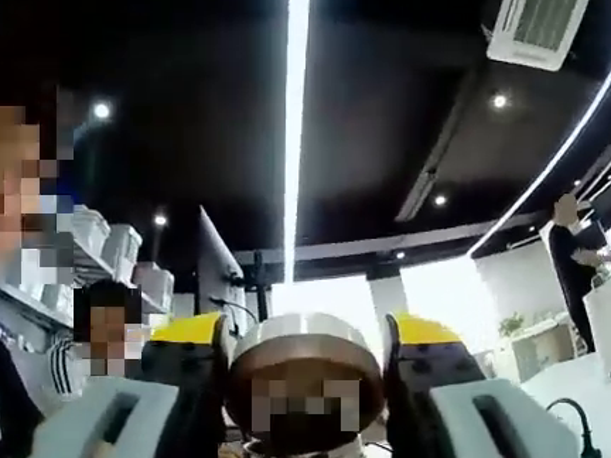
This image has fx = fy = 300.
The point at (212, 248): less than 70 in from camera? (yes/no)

Yes

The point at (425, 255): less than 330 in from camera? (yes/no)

Yes

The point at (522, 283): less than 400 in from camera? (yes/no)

Yes

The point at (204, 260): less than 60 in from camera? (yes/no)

Yes

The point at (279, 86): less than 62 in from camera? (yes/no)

No

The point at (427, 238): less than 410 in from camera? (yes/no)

Yes

